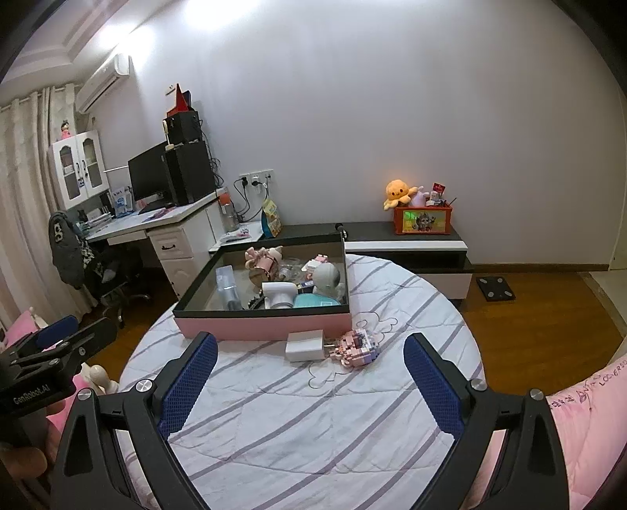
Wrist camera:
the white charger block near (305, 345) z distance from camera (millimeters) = 303
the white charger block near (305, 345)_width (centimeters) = 5.1
